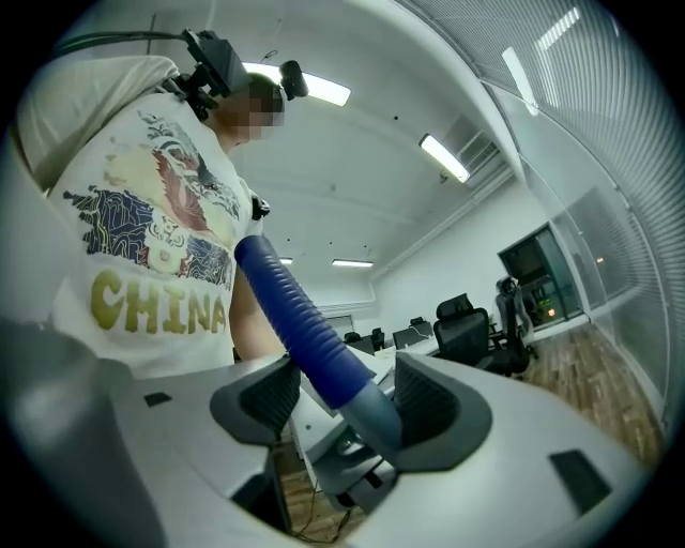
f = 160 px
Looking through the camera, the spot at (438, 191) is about 3.25 metres away.
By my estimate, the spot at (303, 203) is 3.10 metres from the camera.
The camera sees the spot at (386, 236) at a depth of 4.53 metres.
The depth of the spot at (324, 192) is 2.96 metres.
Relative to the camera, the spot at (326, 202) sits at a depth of 3.20 metres.
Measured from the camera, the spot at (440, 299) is 3.78 metres away.
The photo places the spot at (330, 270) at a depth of 5.61 metres.
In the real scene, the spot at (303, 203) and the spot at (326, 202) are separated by 0.49 metres, point to point.
